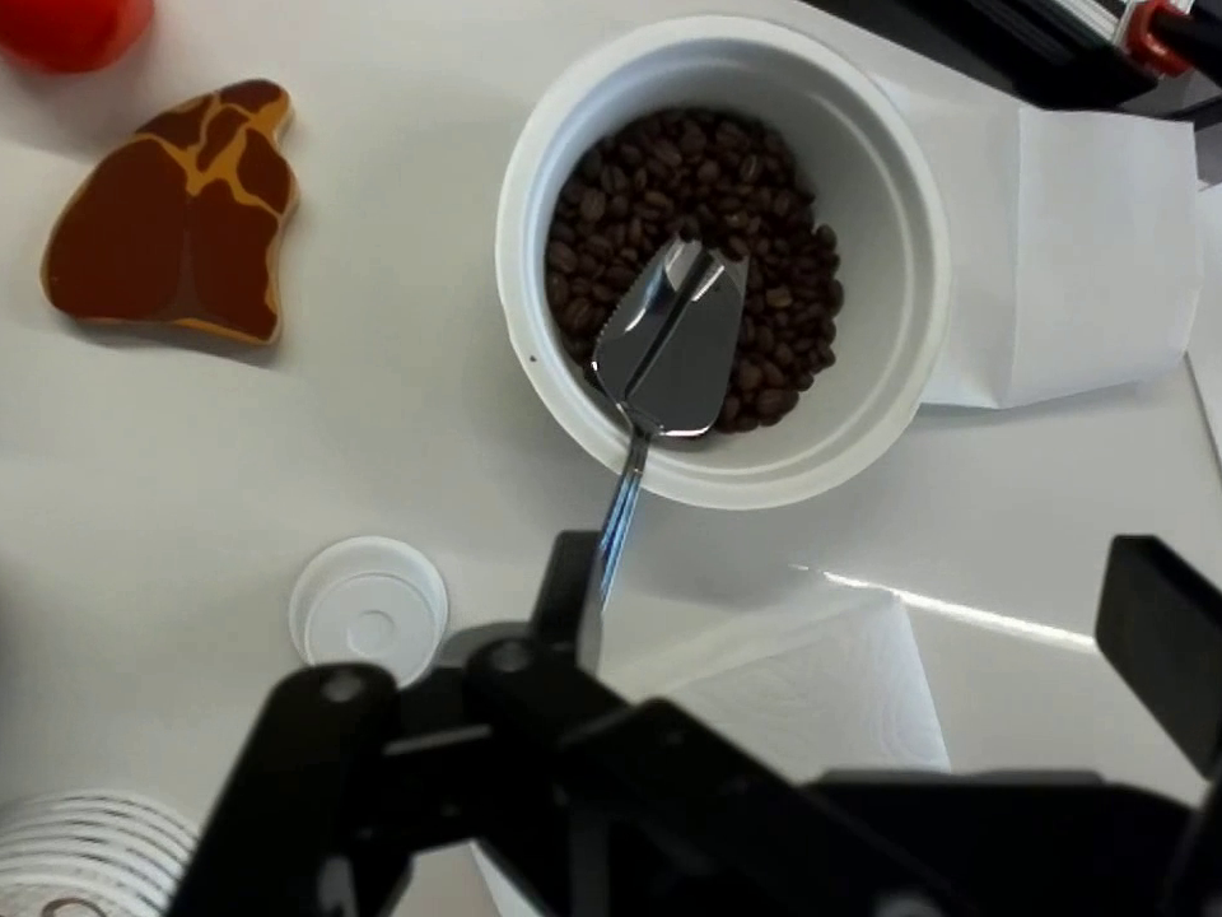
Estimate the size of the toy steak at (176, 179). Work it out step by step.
True size ~ 6.7 cm
Opposite edges: (157, 322), (187, 102)
Apparent size = sqrt((187 - 157)**2 + (322 - 102)**2) = 222 px
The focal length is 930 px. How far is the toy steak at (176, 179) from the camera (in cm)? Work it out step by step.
Depth = focal length * true size / apparent size = 930 * 6.7 / 222 = 28.1 cm
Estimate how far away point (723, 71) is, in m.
0.300
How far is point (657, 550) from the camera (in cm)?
34.5
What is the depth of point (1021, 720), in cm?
39.9
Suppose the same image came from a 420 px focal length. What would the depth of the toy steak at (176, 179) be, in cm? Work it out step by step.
Depth = focal length * true size / apparent size = 420 * 6.7 / 222 = 12.7 cm
